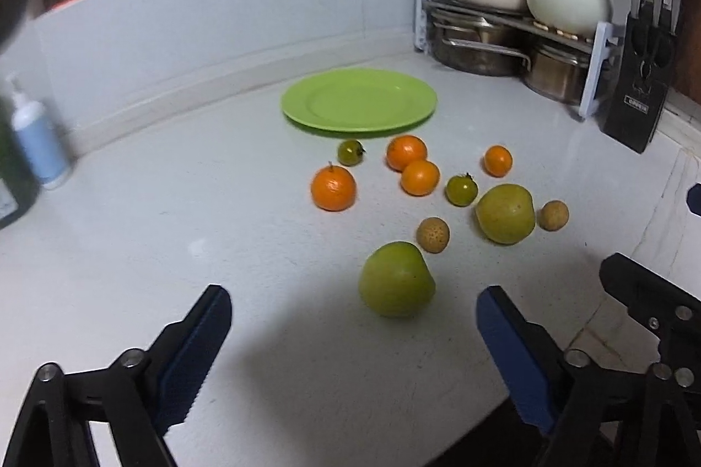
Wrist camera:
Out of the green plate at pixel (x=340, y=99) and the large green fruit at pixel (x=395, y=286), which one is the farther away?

The green plate

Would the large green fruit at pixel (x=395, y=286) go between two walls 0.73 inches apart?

No

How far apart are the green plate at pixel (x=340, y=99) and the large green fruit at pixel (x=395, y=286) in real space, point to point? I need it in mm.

359 millimeters

